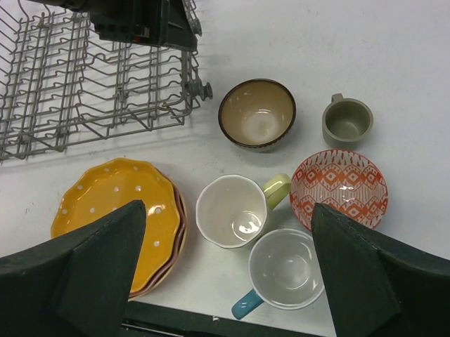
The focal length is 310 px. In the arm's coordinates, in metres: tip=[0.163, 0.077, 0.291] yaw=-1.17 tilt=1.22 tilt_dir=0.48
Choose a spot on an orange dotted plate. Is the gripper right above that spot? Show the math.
Orange dotted plate: at (337, 179)
Going straight down, the gripper lands at: (267, 244)
Offset right in the image ≈ 0.093 m
Offset up in the image ≈ 0.094 m
Image right, in the arm's axes = (cos(yaw), sin(yaw)) = (cos(-1.17), sin(-1.17)) = (0.390, -0.921)
Image up, in the arm's axes = (-sin(yaw), cos(yaw)) = (0.921, 0.390)
Move = offset right * image right + offset up * image up = 0.093 * (0.390, -0.921) + 0.094 * (0.921, 0.390) = (0.123, -0.049) m
Target = tip + move = (0.163, 0.077) + (0.123, -0.049) = (0.286, 0.028) m
Length of the move = sqrt(0.123^2 + (-0.049)^2) = 0.132 m
Lined up (within 0.02 m)? 0.132 >= 0.02, so no
